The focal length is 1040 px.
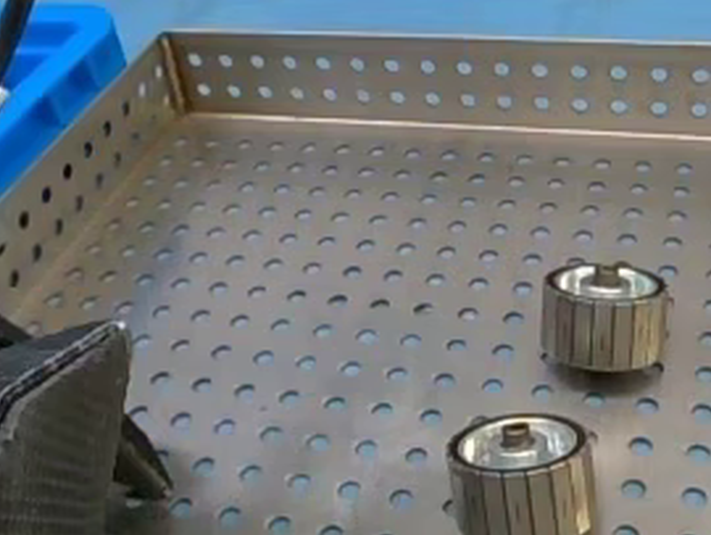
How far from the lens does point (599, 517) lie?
10.22 inches

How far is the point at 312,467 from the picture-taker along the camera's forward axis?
0.285m

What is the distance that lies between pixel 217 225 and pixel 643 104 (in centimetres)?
16.3

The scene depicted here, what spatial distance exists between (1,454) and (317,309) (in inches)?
10.41

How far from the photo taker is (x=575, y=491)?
0.786 ft

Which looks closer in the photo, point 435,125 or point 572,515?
point 572,515

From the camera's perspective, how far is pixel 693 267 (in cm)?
32.5

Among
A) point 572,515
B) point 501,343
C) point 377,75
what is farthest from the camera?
point 377,75

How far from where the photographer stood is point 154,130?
0.433 m

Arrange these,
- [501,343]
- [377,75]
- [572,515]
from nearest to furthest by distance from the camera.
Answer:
[572,515] → [501,343] → [377,75]

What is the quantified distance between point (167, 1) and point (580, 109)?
0.245 meters

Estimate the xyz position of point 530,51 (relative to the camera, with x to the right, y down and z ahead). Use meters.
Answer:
(0.065, -0.080, 0.388)

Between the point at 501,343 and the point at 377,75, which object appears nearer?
the point at 501,343

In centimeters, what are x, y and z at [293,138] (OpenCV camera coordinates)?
(-2.5, -5.2, 42.3)

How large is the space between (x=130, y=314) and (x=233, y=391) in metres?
0.056

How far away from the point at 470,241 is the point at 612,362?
3.18 inches

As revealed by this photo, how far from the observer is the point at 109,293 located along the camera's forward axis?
0.358 m

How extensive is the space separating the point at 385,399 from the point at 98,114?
0.171 metres

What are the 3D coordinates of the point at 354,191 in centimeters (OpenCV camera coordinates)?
(-0.1, -2.8, 38.6)

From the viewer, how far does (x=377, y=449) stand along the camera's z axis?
28.7 centimetres

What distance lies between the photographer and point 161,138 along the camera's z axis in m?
0.437

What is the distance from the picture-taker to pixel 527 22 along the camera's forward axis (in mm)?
467
